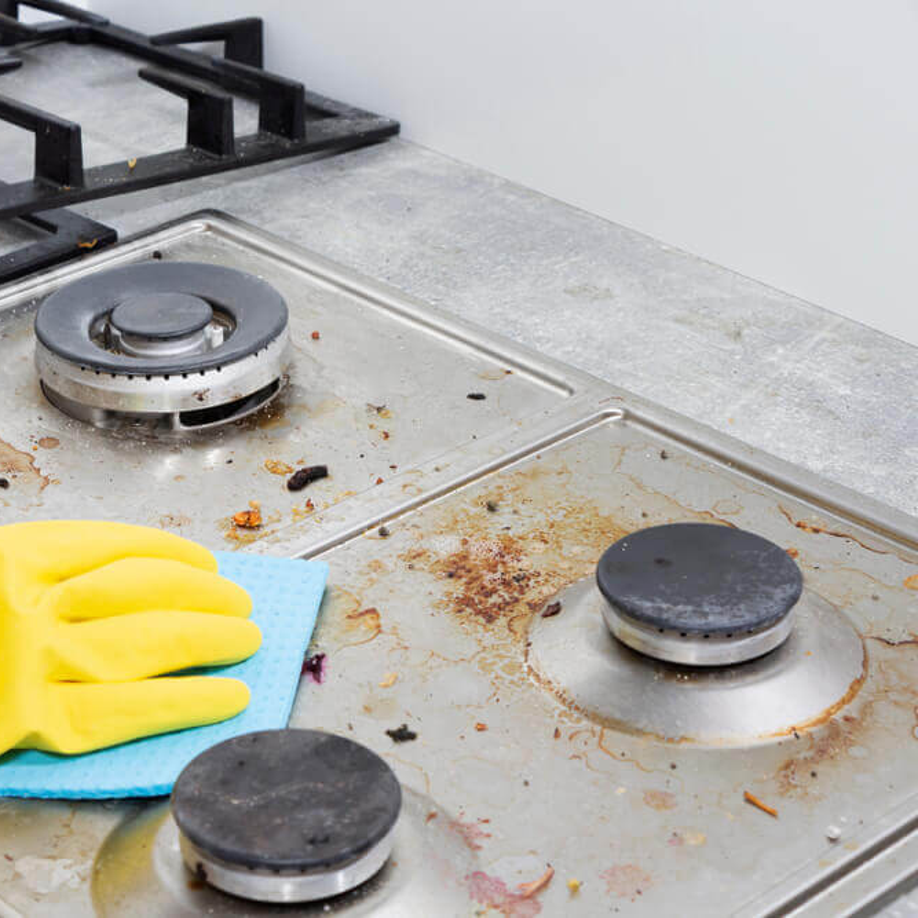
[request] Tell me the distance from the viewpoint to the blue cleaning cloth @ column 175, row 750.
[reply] around 84.2 centimeters
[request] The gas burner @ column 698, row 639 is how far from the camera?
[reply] around 86.7 centimeters
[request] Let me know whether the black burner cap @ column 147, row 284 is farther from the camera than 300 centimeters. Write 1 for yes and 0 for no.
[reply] 0
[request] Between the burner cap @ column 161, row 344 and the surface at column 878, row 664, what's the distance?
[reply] around 37.3 centimeters
